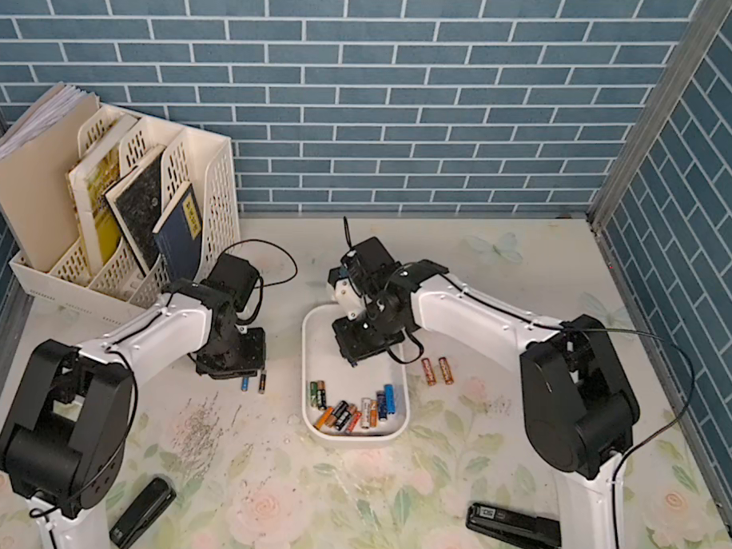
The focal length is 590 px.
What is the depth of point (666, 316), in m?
1.069
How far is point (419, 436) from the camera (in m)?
0.932
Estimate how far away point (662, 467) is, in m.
0.906
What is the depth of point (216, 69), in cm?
101.5
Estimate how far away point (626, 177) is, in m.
1.183
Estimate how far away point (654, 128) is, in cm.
108.9
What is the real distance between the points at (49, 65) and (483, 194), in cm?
86.4
